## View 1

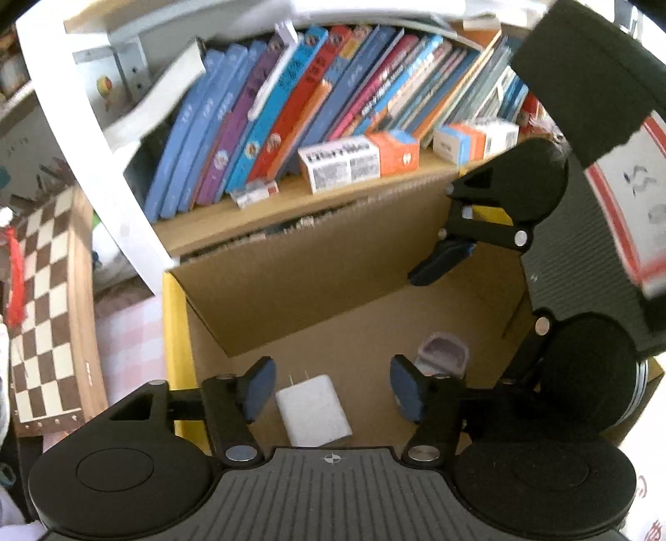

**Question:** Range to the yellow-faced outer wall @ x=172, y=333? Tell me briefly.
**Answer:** 15.5 centimetres from the camera.

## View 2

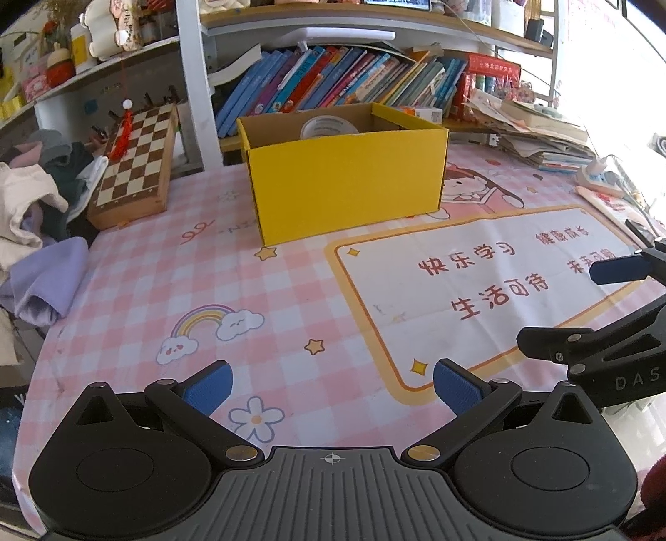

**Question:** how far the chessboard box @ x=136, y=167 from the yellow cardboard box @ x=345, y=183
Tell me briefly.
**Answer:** Straight line: 38.2 centimetres.

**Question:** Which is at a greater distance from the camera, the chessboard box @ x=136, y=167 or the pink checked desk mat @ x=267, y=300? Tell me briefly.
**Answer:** Farther: the chessboard box

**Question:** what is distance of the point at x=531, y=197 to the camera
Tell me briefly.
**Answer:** Depth: 45.4 centimetres.

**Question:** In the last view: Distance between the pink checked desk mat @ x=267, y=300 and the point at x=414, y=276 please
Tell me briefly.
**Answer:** Somewhere around 14.7 centimetres.

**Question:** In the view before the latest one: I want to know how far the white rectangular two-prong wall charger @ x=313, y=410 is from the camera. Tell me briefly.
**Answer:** It's 20.6 centimetres away.

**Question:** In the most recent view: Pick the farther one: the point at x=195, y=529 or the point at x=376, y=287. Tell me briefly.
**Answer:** The point at x=376, y=287 is deeper.

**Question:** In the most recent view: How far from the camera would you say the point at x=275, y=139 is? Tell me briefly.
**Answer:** It's roughly 46.7 centimetres from the lens.

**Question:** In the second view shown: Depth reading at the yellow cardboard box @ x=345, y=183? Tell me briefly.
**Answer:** The depth is 33.1 centimetres.

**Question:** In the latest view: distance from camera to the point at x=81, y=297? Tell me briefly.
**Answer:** 30.3 centimetres or so.

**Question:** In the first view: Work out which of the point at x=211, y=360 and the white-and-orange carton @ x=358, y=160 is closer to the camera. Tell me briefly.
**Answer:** The point at x=211, y=360 is nearer the lens.

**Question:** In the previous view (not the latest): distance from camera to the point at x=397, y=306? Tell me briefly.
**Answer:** 29.0 centimetres, roughly.

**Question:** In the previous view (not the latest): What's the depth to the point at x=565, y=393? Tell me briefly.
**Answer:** 8.3 centimetres from the camera.

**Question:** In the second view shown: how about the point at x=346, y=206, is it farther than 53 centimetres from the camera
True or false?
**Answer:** false

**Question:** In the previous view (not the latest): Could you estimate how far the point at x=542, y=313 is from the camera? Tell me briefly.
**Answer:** Around 10.1 centimetres.

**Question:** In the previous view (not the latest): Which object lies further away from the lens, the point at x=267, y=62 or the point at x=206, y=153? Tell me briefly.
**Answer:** That's the point at x=206, y=153.

